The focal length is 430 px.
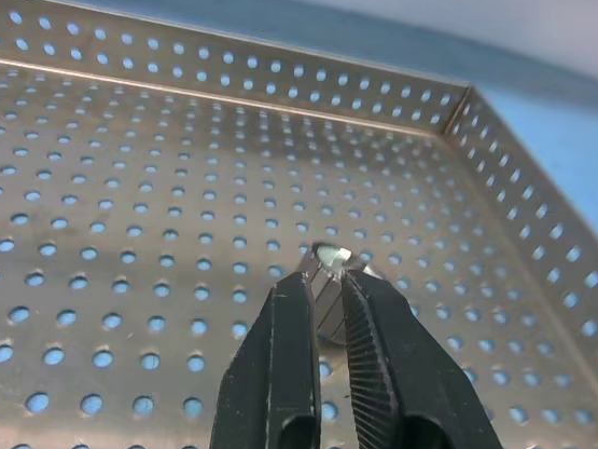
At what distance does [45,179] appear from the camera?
198mm

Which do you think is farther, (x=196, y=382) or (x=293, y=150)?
(x=293, y=150)

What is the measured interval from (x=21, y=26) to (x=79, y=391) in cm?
22.8

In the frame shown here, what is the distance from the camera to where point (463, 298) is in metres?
0.213

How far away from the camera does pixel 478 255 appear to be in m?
0.241

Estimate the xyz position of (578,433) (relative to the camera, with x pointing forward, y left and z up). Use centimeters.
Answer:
(17.5, -11.3, -8.5)

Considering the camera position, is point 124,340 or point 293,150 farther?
point 293,150

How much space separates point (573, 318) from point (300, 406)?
0.207 metres

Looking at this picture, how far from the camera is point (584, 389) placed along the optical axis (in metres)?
0.193

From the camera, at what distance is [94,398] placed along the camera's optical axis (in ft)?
0.436

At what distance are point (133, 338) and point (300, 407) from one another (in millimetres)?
112

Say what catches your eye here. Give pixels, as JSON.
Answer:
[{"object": "single metal roller", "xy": [331, 268]}]

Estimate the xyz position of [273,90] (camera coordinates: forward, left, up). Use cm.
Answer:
(29.7, 1.8, 9.3)

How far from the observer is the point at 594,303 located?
0.681 ft

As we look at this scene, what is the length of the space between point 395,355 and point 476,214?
0.739 feet

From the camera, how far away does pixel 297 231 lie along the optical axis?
0.217m

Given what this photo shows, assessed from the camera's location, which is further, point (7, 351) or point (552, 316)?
point (552, 316)

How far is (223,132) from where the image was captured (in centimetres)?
26.3
